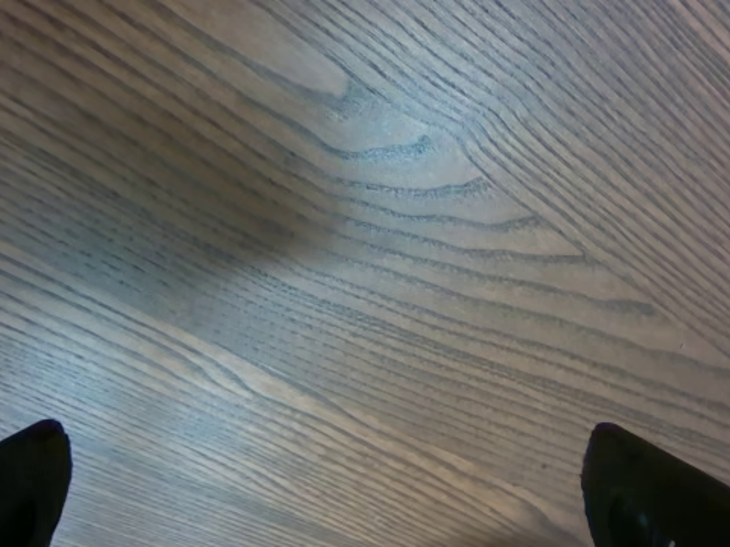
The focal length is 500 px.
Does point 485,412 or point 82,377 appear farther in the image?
point 485,412

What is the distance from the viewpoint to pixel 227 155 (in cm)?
18.5

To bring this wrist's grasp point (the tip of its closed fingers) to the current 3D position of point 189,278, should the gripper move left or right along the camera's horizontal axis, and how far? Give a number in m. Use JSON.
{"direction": "left", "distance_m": 0.063}

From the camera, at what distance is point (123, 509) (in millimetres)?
236

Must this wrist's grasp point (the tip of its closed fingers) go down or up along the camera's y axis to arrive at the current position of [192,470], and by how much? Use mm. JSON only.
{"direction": "down", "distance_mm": 63}

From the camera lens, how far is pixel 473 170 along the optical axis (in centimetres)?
20.9

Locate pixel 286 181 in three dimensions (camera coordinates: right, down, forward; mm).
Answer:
(-31, -36, 194)

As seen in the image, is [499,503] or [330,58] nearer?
[330,58]

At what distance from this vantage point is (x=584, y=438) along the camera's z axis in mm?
282

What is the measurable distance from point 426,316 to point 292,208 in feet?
0.263

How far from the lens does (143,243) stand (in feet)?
0.623

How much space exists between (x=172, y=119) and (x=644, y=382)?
266 millimetres

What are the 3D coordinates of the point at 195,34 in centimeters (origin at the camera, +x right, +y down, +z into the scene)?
(-5.9, -8.4, 16.8)

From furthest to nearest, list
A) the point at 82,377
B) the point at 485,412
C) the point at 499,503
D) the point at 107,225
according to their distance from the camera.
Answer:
the point at 499,503 → the point at 485,412 → the point at 82,377 → the point at 107,225

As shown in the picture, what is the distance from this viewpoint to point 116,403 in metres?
0.213

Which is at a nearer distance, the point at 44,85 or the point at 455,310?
the point at 44,85

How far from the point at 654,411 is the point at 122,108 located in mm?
303

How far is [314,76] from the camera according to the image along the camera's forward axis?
0.182m

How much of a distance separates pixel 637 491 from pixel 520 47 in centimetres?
16.6

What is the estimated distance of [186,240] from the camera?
0.193 m

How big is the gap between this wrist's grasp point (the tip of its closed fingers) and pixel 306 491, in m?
0.181

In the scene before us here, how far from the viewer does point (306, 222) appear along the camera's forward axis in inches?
7.94

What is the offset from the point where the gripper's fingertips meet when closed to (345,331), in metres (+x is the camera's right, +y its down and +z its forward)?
(0.001, -0.007, 0.130)

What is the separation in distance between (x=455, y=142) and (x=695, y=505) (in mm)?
157

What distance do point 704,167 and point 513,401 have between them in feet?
0.455

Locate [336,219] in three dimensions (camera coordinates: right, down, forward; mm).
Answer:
(-12, -22, 204)

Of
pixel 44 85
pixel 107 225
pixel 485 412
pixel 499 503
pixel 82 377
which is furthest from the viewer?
pixel 499 503
